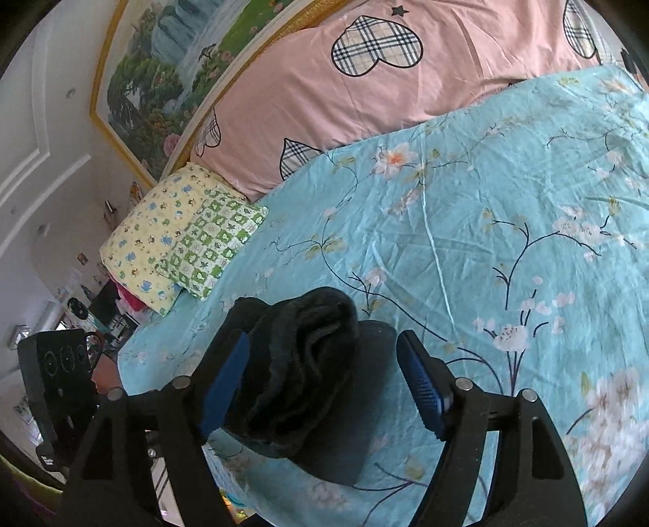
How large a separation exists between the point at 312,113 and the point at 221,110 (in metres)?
0.32

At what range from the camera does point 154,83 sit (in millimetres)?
782

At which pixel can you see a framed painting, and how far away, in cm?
(162, 81), 77.1 cm

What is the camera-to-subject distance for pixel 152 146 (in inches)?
43.91

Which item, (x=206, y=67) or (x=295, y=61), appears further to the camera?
(x=206, y=67)

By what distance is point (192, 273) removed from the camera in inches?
25.80

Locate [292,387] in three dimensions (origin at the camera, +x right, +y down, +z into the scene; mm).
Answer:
(-18, 74, 139)

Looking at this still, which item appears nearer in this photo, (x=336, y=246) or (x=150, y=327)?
(x=336, y=246)

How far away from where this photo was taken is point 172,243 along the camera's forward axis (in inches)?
28.12

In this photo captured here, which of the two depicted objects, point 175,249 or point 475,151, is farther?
point 175,249

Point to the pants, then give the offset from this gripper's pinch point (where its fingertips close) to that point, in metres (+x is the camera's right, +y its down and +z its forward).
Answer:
[308, 377], offset (-0.010, 0.033, 0.018)

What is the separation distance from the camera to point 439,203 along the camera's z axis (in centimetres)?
28.6

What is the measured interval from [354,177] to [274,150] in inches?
11.67

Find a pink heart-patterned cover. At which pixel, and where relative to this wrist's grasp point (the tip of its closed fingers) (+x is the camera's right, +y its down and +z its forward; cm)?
[405, 81], offset (18.8, -45.3, 29.4)

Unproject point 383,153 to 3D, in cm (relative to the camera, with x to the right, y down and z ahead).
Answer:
(13.3, -24.5, 49.1)

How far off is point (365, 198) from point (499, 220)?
0.28m

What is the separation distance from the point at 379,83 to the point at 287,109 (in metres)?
0.25

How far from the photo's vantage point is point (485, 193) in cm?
23.4

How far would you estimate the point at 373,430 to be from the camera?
0.472ft

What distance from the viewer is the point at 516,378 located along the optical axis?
0.10 m
